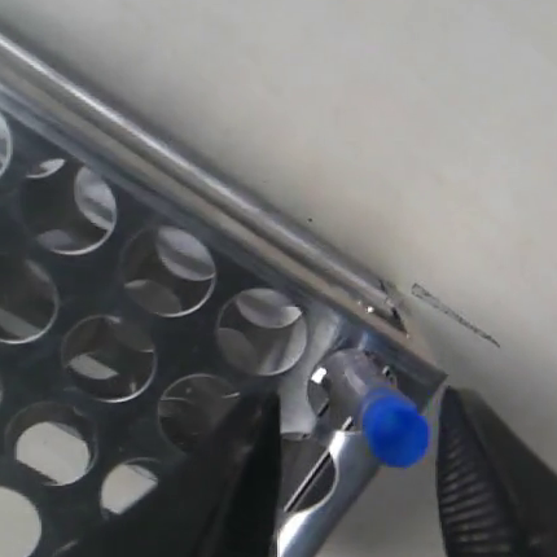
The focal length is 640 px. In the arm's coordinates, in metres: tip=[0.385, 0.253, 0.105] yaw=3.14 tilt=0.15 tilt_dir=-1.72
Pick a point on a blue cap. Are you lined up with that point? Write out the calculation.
Blue cap: pixel (398, 429)
Spot straight below the gripper: (359, 416)
Gap right in the image: about 0.007 m
Gap up in the image: about 0.000 m
Image right, in the arm's axes = (cos(yaw), sin(yaw)) = (cos(3.14), sin(3.14)) = (-1.000, 0.002)
Image up, in the arm's axes = (-sin(yaw), cos(yaw)) = (-0.002, -1.000)
Move = gap right * image right + gap up * image up = 0.007 * (-1.000, 0.002) + 0.000 * (-0.002, -1.000) = (-0.007, 0.000) m
Goal = tip + move = (0.385, 0.253) + (-0.007, 0.000) = (0.378, 0.253) m
Distance to move = sqrt((-0.007)^2 + 0.000^2) = 0.007 m
Lined up (within 0.02 m)? 0.007 < 0.02, so yes
